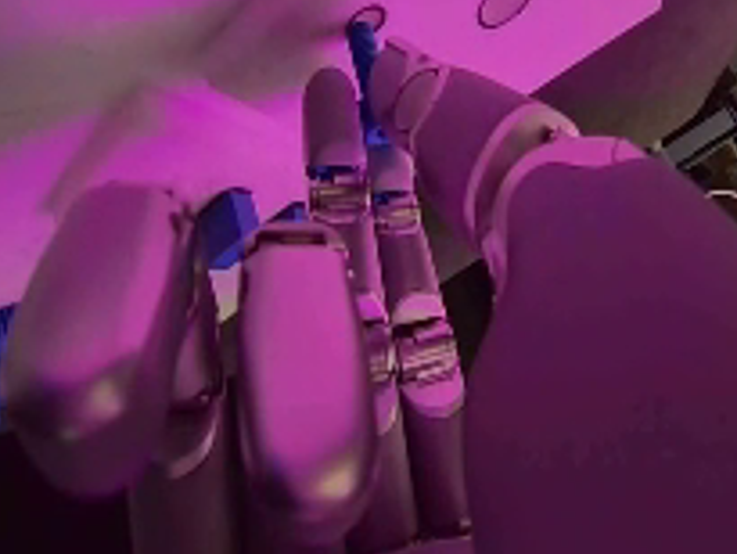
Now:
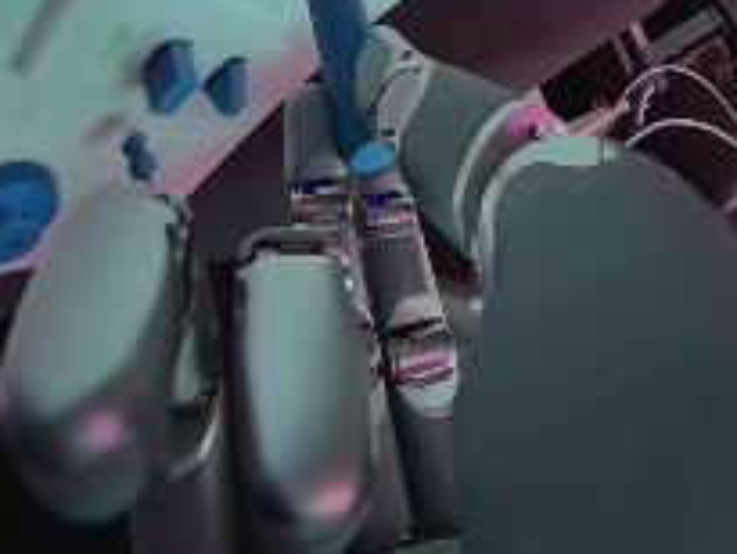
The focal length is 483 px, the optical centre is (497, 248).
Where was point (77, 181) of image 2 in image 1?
hidden
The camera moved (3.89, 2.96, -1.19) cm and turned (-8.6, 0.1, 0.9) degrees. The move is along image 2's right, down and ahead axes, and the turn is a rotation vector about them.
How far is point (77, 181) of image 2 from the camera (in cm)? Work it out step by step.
In image 1: hidden, so can't triangulate
Depth ≈ 20.3 cm
